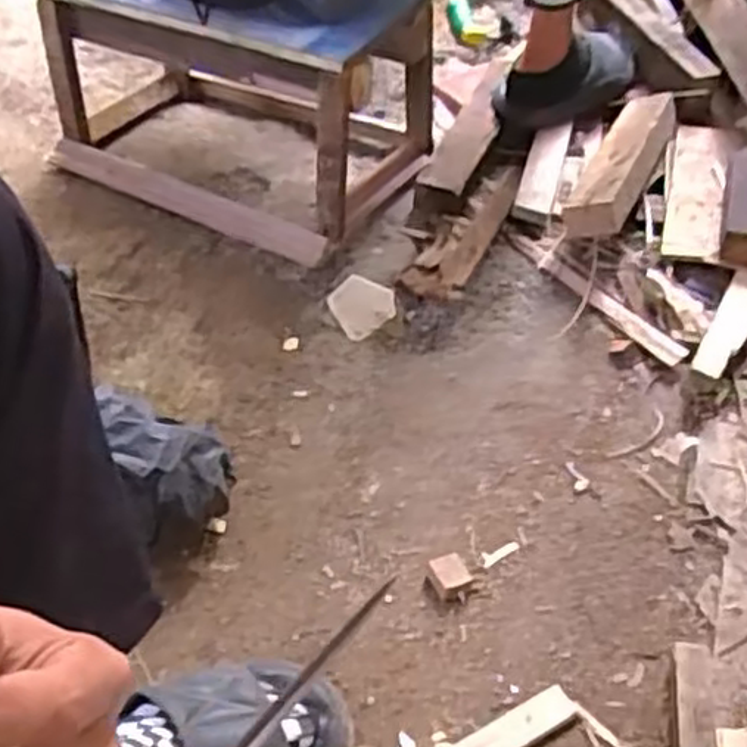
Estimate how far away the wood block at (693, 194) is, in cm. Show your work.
Endpoints: (700, 126), (688, 261)
Real span: about 17.8 cm
Span in pixels = sqrt((700 - 688)^2 + (261 - 126)^2) = 136 px
Focal length: about 980 px
Distance from the camera = focal length * real span / span in pixels = 980 * 17.8 / 136 = 128.3 cm
